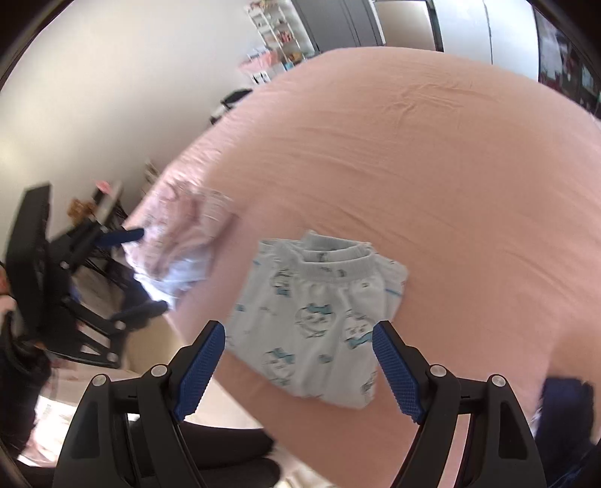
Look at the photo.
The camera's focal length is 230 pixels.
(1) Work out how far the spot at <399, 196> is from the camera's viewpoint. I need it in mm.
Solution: 326
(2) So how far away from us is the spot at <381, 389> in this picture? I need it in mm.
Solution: 220
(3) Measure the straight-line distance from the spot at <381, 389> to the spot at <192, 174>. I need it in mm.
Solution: 684
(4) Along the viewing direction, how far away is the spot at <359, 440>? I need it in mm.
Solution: 197
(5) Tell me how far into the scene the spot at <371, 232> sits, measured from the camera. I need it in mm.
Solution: 316
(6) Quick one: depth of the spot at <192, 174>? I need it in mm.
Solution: 595
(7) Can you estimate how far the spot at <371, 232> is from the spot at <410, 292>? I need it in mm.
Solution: 103
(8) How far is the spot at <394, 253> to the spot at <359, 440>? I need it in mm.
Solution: 239
